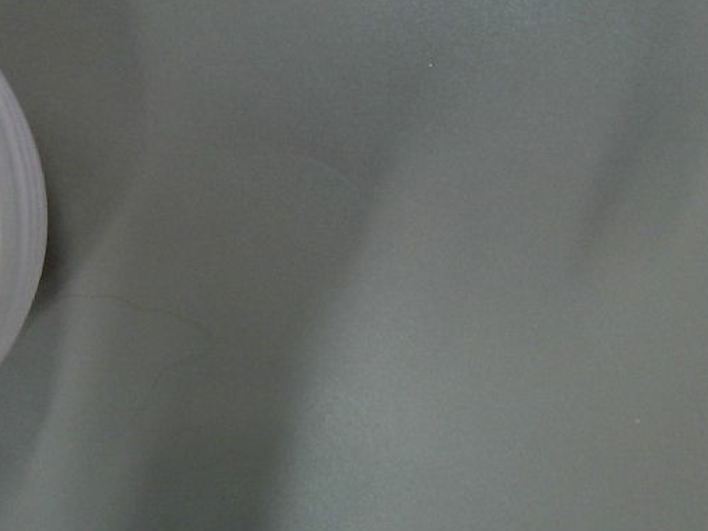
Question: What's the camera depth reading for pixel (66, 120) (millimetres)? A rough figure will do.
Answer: 272

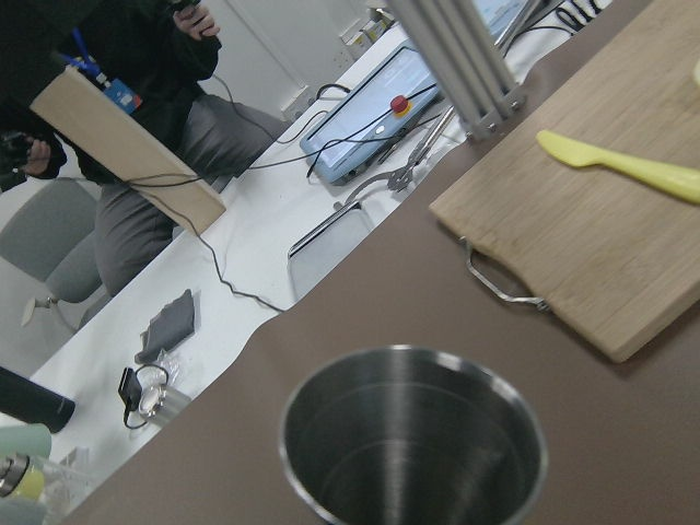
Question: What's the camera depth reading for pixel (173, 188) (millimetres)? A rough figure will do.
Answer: 1050

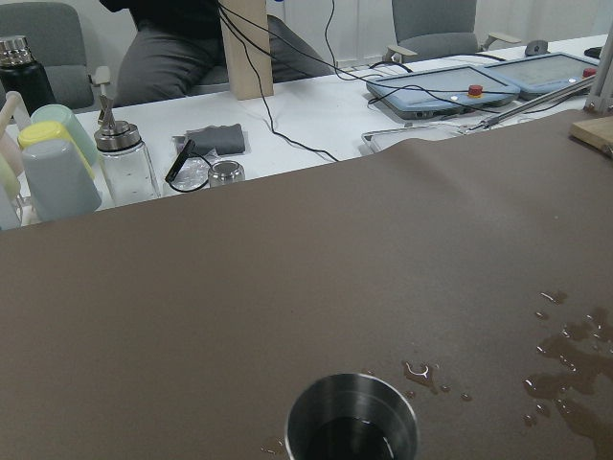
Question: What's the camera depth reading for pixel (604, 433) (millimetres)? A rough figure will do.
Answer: 269

